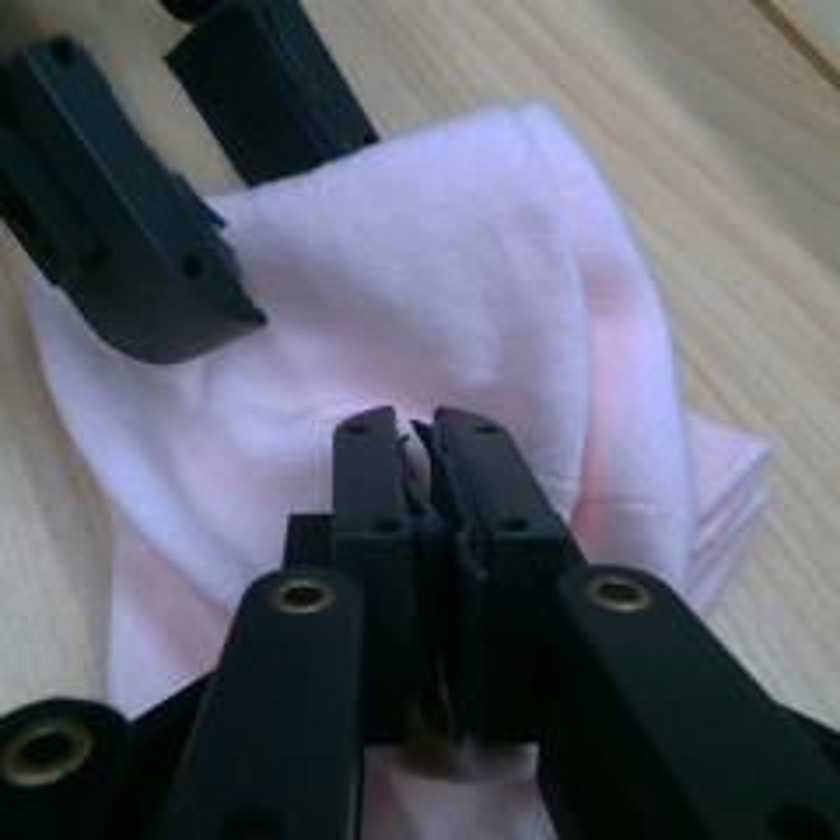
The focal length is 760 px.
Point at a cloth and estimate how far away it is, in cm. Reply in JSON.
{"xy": [449, 264], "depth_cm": 9.2}
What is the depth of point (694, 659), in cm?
5.8
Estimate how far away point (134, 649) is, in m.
0.089
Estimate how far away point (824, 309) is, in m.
0.147
